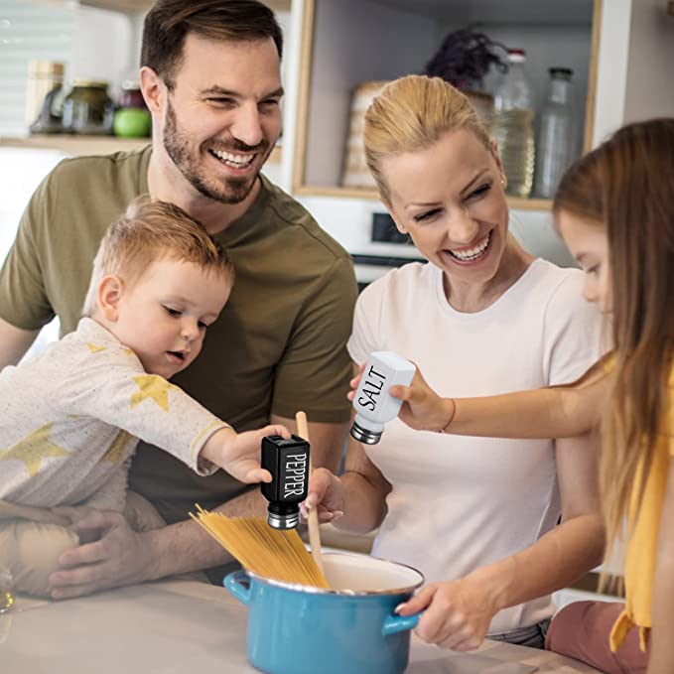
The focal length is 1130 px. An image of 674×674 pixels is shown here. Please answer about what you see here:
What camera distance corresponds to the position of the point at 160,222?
5.07ft

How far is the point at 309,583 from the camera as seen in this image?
1.19m

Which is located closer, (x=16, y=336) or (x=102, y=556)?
(x=102, y=556)

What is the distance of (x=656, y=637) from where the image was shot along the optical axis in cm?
98

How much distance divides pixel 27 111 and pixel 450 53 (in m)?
1.34

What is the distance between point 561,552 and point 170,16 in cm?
96

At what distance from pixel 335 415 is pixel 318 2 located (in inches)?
48.8

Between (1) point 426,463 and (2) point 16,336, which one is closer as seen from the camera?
(1) point 426,463

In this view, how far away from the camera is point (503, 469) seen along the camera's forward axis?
1390 mm

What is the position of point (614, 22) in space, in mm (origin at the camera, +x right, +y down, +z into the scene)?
(565, -639, 2293)

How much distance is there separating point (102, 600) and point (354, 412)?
0.46 meters

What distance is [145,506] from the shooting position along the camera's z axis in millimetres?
1591

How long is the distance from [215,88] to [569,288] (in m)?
0.60

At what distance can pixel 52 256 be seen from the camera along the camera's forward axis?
179 centimetres

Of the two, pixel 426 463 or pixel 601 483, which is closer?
pixel 601 483

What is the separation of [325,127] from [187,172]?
109 centimetres

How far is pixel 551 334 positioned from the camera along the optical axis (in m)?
1.35

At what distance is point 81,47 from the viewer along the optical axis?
3135 millimetres

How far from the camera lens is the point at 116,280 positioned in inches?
60.2

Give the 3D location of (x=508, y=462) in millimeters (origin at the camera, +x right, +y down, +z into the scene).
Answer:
(211, 154, 1387)

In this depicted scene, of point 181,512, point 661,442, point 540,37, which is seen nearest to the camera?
point 661,442

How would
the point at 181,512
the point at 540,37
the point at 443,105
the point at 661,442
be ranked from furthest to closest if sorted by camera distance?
the point at 540,37 → the point at 181,512 → the point at 443,105 → the point at 661,442

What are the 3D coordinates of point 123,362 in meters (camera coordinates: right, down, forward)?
(-0.27, 0.03, 1.43)
